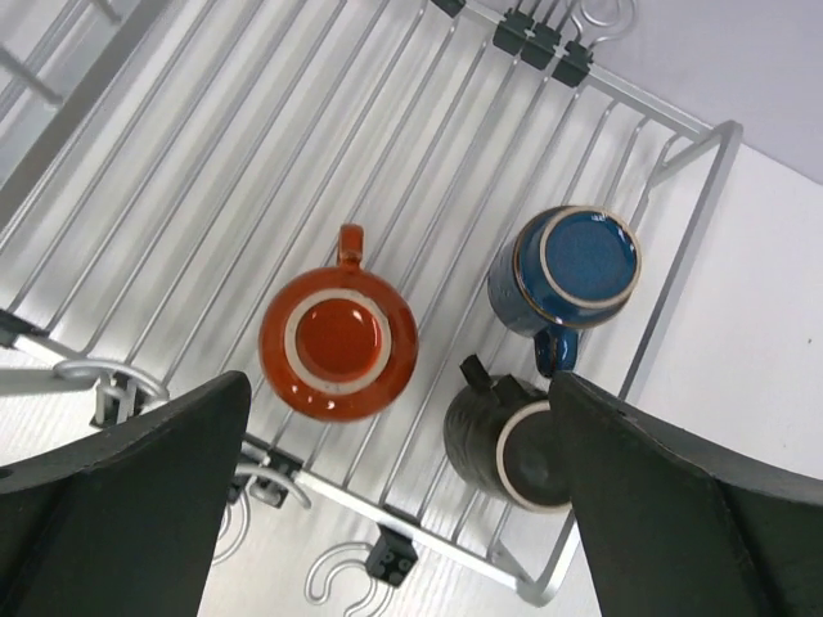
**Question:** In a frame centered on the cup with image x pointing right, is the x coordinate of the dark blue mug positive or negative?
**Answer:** positive

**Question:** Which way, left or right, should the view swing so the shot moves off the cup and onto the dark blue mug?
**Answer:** right

